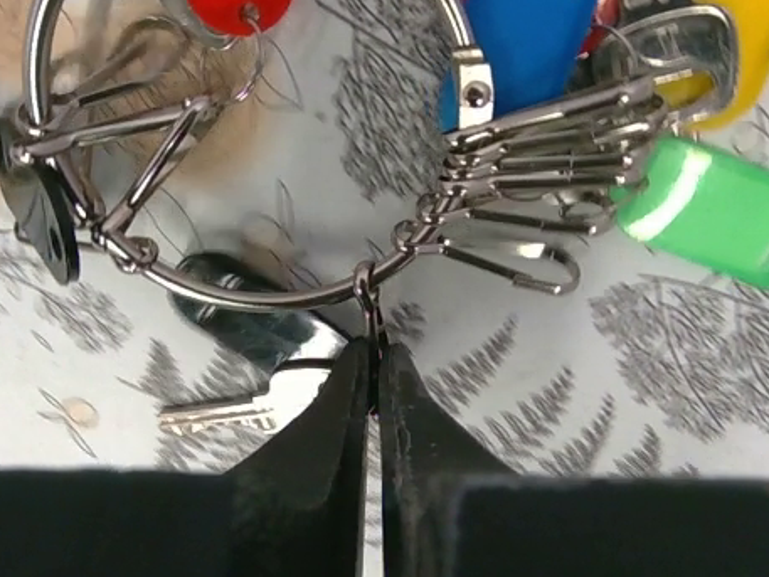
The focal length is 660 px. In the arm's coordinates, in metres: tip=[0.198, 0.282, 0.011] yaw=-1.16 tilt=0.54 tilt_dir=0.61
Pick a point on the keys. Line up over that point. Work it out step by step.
Keys: pixel (525, 9)
Going straight down, the gripper lands at: (381, 347)
Gap right in the image: about 0.028 m
Gap up in the image: about 0.073 m
Image right, in the arm's axes = (cos(yaw), sin(yaw)) = (cos(-1.16), sin(-1.16)) = (0.399, -0.917)
Image up, in the arm's axes = (-sin(yaw), cos(yaw)) = (0.917, 0.399)
Move = gap right * image right + gap up * image up = 0.028 * (0.399, -0.917) + 0.073 * (0.917, 0.399) = (0.078, 0.003) m
Target = tip + move = (0.198, 0.282) + (0.078, 0.003) = (0.276, 0.285) m
Distance to move = sqrt(0.078^2 + 0.003^2) = 0.078 m
Lined up already (within 0.02 m)? 0.078 >= 0.02, so no
